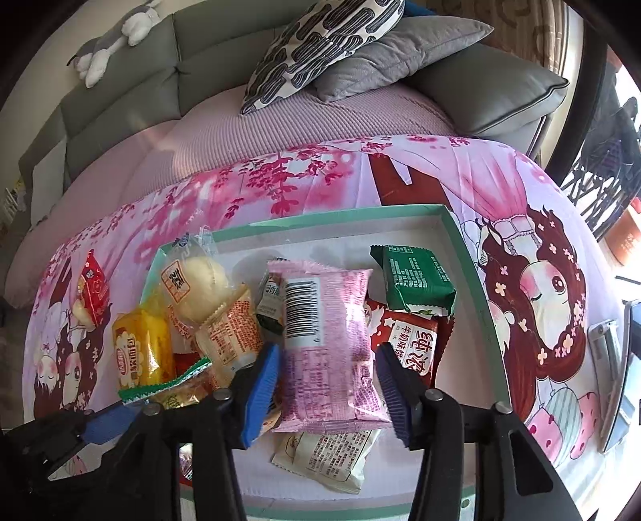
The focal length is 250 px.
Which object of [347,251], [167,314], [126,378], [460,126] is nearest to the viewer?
[126,378]

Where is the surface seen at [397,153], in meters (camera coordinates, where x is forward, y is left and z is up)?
(0.282, -0.095, 0.169)

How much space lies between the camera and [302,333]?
107 mm

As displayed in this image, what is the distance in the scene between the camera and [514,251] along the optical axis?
0.20m

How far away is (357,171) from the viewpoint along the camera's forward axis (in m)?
0.27

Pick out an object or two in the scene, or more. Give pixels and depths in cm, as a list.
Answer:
- green packet [417, 281]: 13.9 cm
- red packet [409, 341]: 15.0 cm
- pink packet [325, 345]: 10.3 cm
- pink cartoon-print blanket [501, 192]: 23.7 cm
- shallow green-rimmed tray [465, 257]: 17.7 cm

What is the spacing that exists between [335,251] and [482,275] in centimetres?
13.9

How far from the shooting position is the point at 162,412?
0.06 meters

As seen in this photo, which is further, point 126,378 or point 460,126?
point 460,126

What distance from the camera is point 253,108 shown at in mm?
380

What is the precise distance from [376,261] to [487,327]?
10.8 centimetres

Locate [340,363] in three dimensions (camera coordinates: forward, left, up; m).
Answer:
(0.100, -0.007, -0.034)

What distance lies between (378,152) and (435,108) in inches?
9.04

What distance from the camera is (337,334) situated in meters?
0.11

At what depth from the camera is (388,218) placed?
0.21 metres

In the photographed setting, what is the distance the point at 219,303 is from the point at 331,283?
0.339ft

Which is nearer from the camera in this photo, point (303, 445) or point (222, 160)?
point (303, 445)

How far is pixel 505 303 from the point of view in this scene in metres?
0.17
